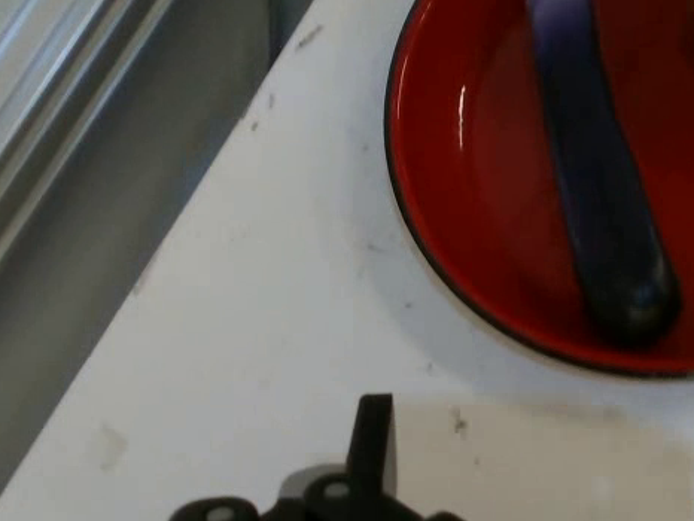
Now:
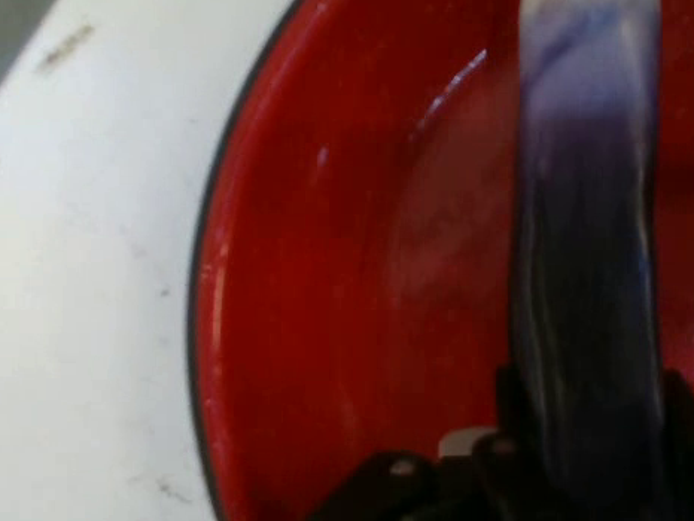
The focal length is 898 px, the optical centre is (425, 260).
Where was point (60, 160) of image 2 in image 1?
[308, 92]
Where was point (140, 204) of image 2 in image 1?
[351, 107]
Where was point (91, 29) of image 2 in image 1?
[321, 26]
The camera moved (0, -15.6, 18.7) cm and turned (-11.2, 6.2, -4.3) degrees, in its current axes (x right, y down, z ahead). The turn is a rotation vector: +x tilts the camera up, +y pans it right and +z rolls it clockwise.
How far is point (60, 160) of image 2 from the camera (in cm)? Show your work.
Match in image 1: (308, 92)
Lens distortion: small
Without the rotation = (308, 92) rotated by (11.2, -6.2, 4.3) degrees = (218, -118)
Disparity in y = -118 − 160 = -278 px
Pixels from centre = -118 − 260 = -378 px
Depth = (focal length × move down − pixels from centre × move ahead) ÷ disparity = (898 × (-15.6) − (-378) × 18.7) ÷ (-278) = (-14008.8 − (-7068.6)) ÷ (-278) = -6940.2 ÷ (-278) = 25.0 cm
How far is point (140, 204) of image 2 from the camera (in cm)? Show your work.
Match in image 1: (351, 107)
Lens distortion: small
Without the rotation = (351, 107) rotated by (11.2, -6.2, 4.3) degrees = (264, -96)
Disparity in y = -96 − 204 = -300 px
Pixels from centre = -96 − 260 = -356 px
Depth = (focal length × move down − pixels from centre × move ahead) ÷ disparity = (898 × (-15.6) − (-356) × 18.7) ÷ (-300) = (-14008.8 − (-6657.2)) ÷ (-300) = -7351.6 ÷ (-300) = 24.5 cm
